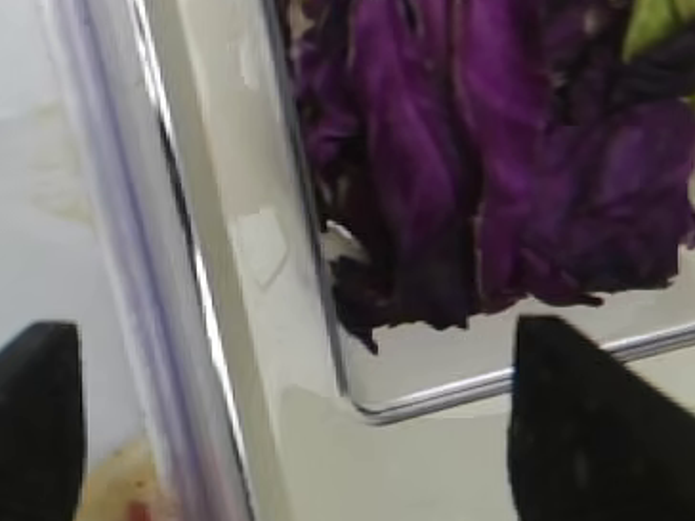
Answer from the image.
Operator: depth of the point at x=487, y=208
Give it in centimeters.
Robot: 21.9
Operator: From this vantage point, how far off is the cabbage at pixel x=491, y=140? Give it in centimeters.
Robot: 21.5
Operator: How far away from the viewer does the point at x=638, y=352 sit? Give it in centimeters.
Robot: 27.5
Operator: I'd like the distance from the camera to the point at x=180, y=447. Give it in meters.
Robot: 0.260
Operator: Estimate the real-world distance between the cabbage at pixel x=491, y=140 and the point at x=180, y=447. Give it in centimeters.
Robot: 12.0
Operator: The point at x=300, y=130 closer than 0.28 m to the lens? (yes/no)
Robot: yes
